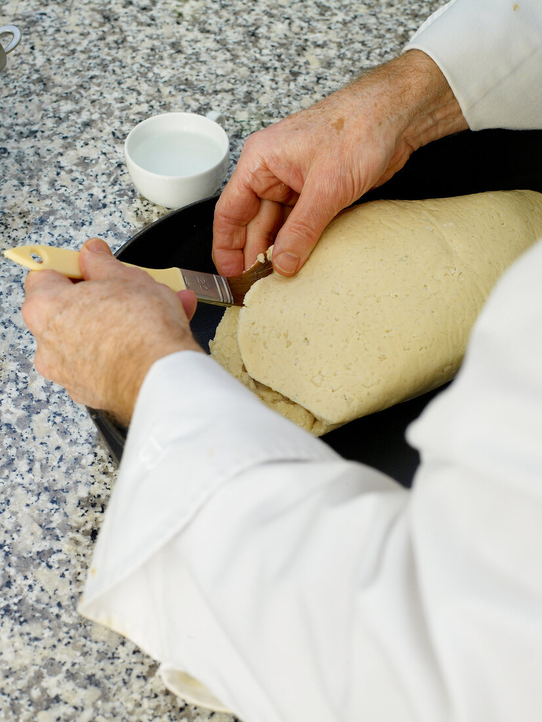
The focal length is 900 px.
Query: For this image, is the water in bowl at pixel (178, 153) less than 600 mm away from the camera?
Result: no
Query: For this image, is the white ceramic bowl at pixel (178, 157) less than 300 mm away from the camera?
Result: no
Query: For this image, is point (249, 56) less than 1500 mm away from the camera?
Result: yes
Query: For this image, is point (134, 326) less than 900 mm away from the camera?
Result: yes
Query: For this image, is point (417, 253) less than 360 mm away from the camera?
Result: no
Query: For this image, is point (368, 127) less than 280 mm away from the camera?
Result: no
